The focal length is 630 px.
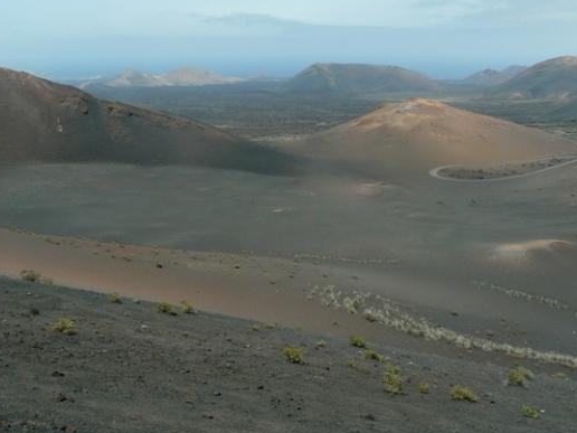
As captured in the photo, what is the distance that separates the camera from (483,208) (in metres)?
49.5

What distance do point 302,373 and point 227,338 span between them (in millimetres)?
2199

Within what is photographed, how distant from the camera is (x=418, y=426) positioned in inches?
444

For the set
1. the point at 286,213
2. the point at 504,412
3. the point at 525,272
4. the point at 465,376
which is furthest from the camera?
the point at 286,213

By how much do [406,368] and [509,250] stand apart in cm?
2180

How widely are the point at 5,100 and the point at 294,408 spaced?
187ft

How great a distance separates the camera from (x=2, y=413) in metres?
7.47

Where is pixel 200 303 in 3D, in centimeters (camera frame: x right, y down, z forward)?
(-280, 277, 2032)

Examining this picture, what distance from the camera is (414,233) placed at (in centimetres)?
4066

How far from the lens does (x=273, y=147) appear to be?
73.5m

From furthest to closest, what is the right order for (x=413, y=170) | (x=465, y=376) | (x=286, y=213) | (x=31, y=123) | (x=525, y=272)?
(x=413, y=170)
(x=31, y=123)
(x=286, y=213)
(x=525, y=272)
(x=465, y=376)

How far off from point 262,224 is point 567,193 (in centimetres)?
2773

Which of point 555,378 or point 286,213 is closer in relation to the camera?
point 555,378

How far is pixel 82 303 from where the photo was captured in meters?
14.3

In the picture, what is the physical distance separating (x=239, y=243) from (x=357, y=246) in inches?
271

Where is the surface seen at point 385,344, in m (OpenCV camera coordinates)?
(2.95, 3.88, 19.61)

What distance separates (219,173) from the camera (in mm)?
57022

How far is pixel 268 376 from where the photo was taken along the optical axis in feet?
41.0

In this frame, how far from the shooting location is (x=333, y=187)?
185ft

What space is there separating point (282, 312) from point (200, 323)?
6145 mm

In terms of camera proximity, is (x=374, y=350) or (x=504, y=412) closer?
(x=504, y=412)

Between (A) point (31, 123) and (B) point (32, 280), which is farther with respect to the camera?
(A) point (31, 123)

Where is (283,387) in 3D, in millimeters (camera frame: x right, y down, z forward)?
(-96, 3190, 12007)
